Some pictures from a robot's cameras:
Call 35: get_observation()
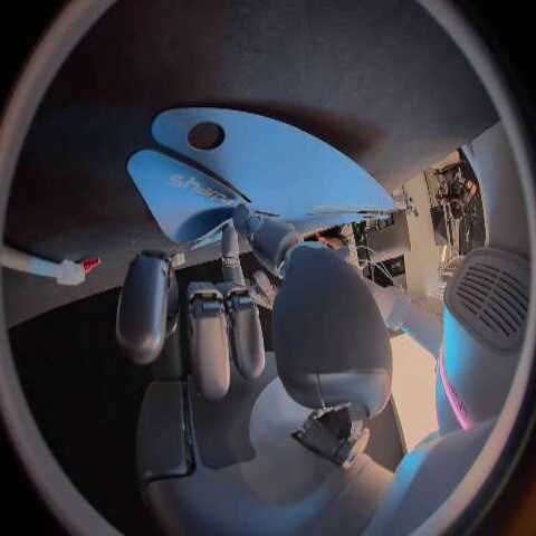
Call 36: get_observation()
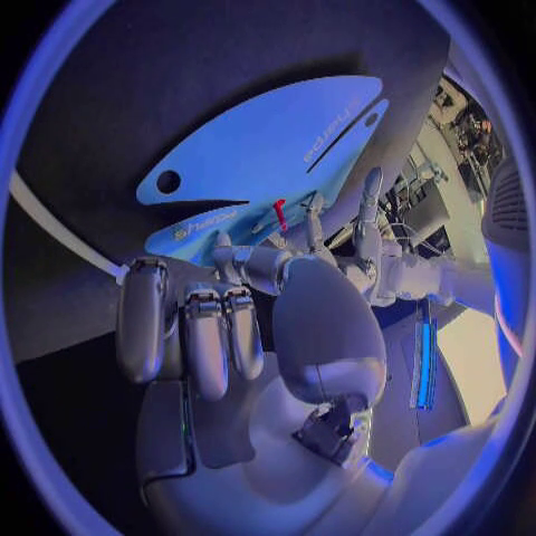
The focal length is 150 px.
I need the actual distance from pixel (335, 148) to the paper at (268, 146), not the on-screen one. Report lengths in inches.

Estimated: 3.5 inches.

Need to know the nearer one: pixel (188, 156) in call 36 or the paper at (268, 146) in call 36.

Pixel (188, 156) in call 36, it seems.

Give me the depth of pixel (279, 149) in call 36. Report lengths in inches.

That's 4.2 inches.

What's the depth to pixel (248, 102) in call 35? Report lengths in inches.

It's 1.7 inches away.

